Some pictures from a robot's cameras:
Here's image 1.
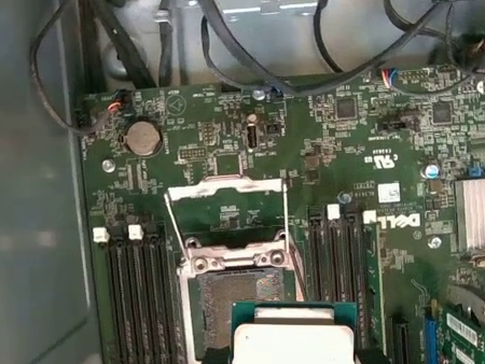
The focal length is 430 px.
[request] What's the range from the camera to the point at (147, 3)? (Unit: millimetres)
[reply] About 287mm.
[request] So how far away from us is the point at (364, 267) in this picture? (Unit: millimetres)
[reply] About 255mm.
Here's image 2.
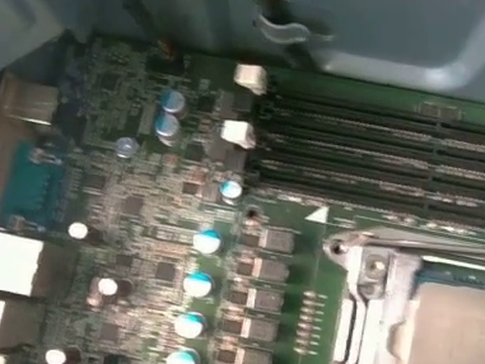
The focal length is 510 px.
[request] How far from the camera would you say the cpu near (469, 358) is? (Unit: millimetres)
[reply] About 157mm.
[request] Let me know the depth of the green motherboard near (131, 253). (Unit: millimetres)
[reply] About 184mm.
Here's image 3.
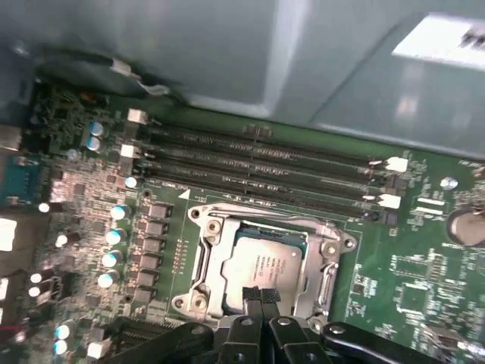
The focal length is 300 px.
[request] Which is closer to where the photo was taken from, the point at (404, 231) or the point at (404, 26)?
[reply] The point at (404, 26).
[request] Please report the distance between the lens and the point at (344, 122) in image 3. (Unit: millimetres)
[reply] About 163mm.
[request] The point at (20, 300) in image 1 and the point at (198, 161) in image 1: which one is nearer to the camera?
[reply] The point at (20, 300) in image 1.
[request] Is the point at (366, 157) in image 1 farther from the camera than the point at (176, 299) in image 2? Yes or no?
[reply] Yes.
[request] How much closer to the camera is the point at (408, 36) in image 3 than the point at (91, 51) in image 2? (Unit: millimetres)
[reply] 131mm.
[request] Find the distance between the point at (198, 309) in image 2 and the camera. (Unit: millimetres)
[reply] About 176mm.
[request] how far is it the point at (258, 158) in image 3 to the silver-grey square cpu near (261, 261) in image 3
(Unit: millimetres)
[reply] About 62mm.
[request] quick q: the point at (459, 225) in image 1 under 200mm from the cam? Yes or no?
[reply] No.
